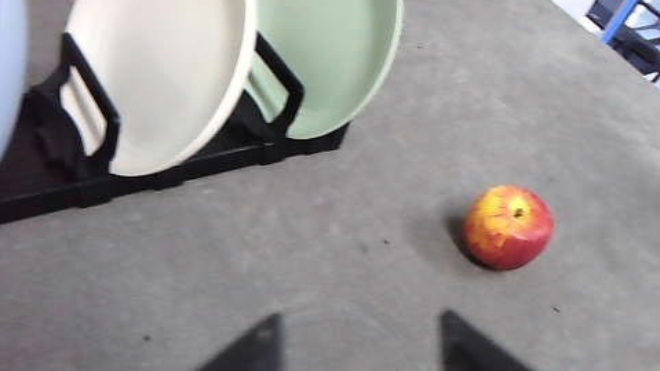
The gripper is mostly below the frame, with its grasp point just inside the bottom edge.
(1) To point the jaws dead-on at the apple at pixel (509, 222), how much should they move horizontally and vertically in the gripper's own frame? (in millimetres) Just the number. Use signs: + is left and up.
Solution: -125, -130
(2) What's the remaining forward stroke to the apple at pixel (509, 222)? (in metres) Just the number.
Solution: 0.392
